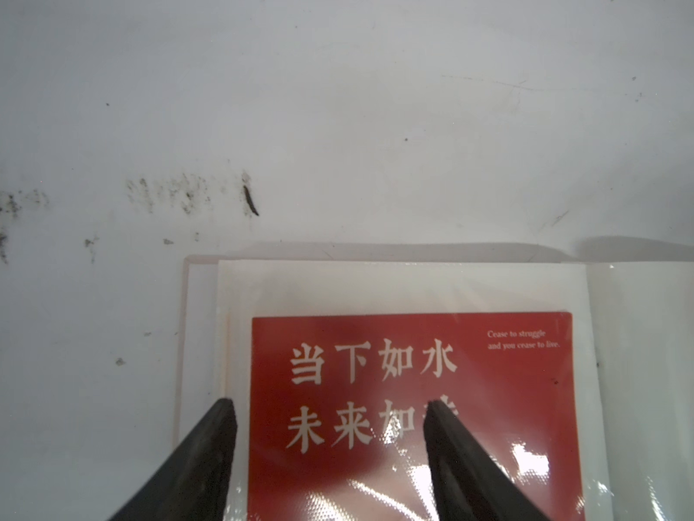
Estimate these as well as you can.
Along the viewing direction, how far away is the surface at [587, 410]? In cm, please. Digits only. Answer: 13.6
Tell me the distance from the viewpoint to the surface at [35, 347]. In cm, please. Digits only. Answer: 11.1
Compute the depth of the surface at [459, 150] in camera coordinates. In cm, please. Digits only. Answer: 15.2
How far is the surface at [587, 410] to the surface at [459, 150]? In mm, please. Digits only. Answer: 128
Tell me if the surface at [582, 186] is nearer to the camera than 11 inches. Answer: Yes
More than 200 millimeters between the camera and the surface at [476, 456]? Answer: No
